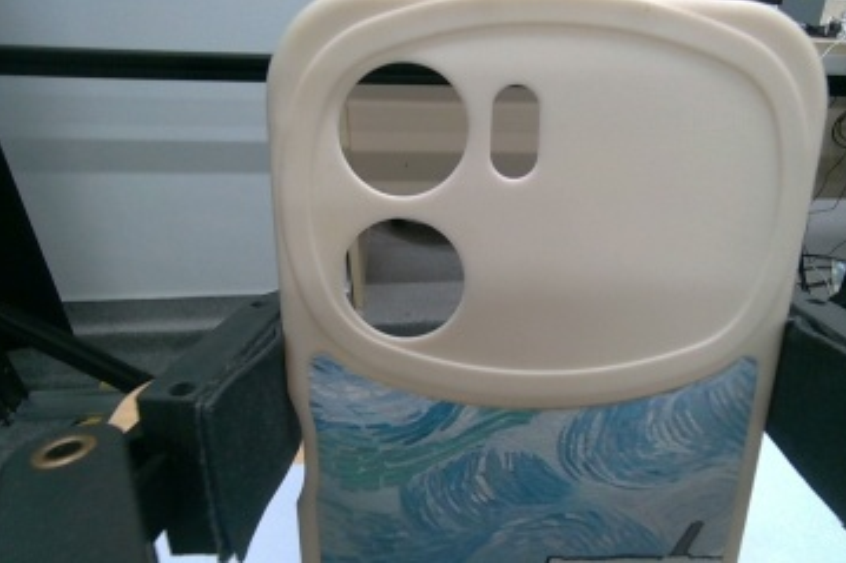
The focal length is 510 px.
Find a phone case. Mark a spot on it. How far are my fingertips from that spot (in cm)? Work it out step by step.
Where the fingertips would meet: pixel (520, 313), depth ≈ 11.4 cm
Phone case: pixel (543, 305), depth ≈ 7.4 cm
Ahead = object depth − fingertip depth = 7.4 − 11.4 = -4.0 cm
Right of the fingertips ≈ 0.0 cm
Down from the fingertips ≈ -0.4 cm
Total distance = √(ahead² + right² + down²) = √((-4.0)² + 0.0² + (-0.4)²) = 4.0 cm
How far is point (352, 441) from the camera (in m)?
0.078
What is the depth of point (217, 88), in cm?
109.4
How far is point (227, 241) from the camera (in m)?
1.271
